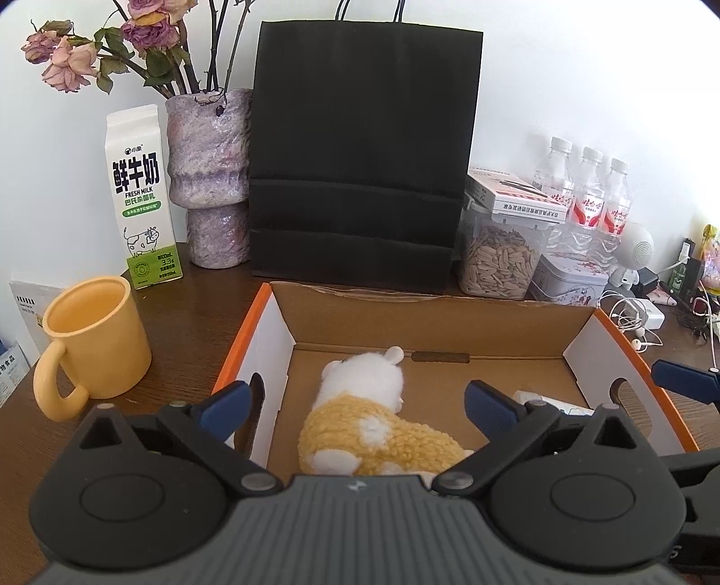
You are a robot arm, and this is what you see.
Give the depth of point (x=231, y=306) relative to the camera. 36.5cm
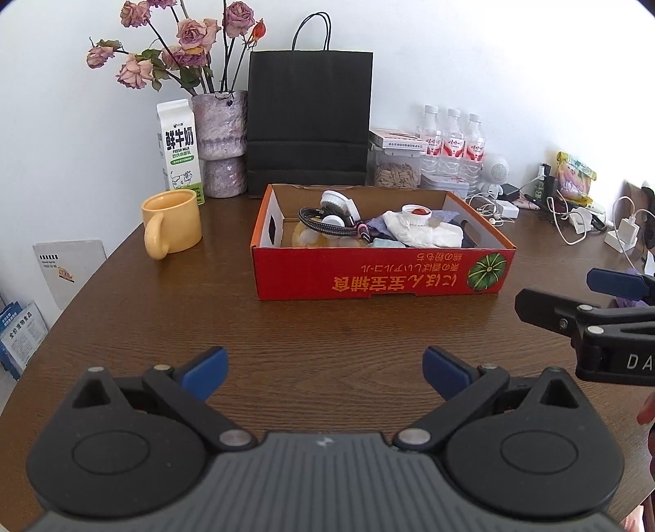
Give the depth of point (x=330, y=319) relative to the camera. 32.9cm
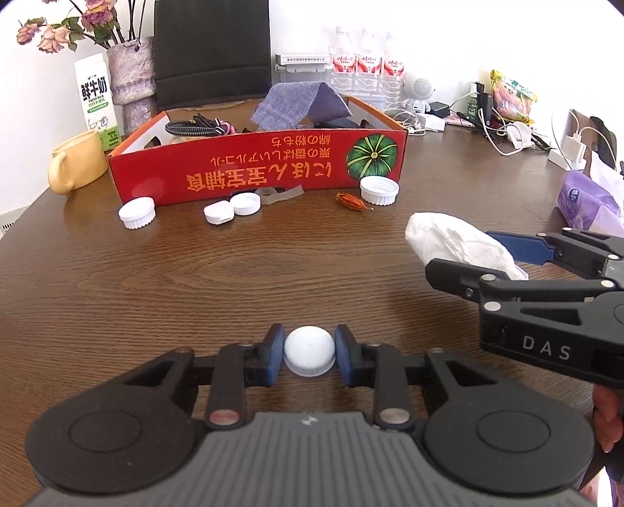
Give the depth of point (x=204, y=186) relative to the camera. 28.7cm
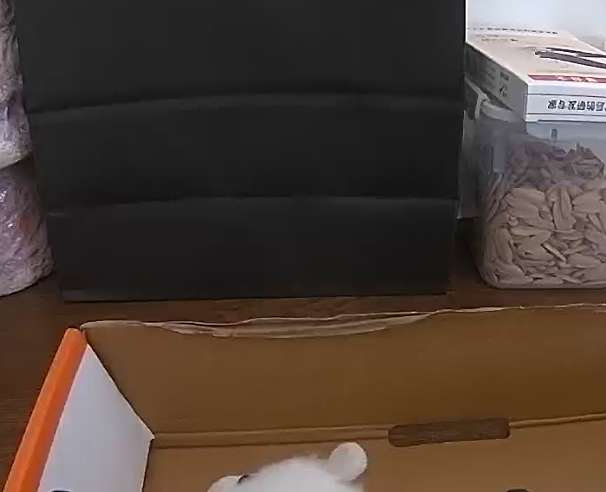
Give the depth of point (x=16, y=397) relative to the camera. 32.3cm
